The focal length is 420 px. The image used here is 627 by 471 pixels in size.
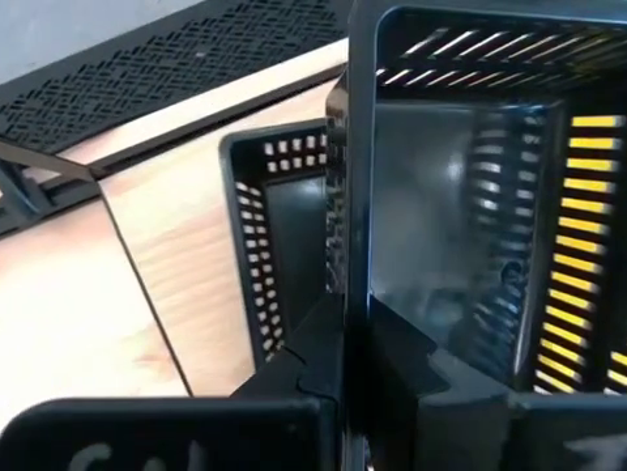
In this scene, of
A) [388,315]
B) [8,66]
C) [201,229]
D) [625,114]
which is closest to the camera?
[388,315]

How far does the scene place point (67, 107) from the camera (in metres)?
0.591

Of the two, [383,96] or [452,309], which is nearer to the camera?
[383,96]

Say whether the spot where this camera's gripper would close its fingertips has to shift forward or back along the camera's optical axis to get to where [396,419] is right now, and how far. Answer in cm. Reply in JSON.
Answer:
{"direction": "back", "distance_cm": 4.2}

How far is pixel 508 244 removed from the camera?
167 millimetres

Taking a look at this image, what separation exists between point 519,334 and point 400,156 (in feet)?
0.295

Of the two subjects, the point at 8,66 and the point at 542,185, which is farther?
the point at 8,66

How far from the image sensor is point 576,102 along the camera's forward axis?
0.150 metres

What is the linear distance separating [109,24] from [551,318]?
4.618 feet

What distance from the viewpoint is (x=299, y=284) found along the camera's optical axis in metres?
0.245

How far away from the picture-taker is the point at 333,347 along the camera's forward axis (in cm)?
7.5

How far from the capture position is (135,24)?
1.213 meters

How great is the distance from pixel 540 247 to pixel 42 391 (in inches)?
12.48

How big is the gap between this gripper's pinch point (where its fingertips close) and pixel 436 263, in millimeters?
65

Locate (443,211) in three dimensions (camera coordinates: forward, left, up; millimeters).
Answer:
(158, -48, 9)

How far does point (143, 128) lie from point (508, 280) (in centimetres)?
25.2

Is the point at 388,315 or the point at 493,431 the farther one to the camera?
the point at 388,315

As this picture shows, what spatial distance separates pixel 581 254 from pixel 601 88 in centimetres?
5.9

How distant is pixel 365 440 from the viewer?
91 mm

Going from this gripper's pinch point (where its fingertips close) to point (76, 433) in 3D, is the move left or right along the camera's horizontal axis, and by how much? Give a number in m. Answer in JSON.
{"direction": "left", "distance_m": 0.029}

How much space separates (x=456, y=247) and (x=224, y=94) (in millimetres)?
210

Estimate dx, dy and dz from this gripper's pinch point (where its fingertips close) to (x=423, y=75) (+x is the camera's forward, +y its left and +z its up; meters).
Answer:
(0.012, -0.023, 0.066)

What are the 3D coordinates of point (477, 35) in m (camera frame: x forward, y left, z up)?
(0.091, -0.035, 0.043)

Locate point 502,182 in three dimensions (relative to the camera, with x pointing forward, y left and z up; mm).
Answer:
(161, -71, 20)

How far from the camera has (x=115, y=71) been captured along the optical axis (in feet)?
1.967

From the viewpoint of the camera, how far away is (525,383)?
17.5cm

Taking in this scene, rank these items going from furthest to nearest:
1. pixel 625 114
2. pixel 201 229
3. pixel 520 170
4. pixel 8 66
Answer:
pixel 8 66, pixel 201 229, pixel 520 170, pixel 625 114
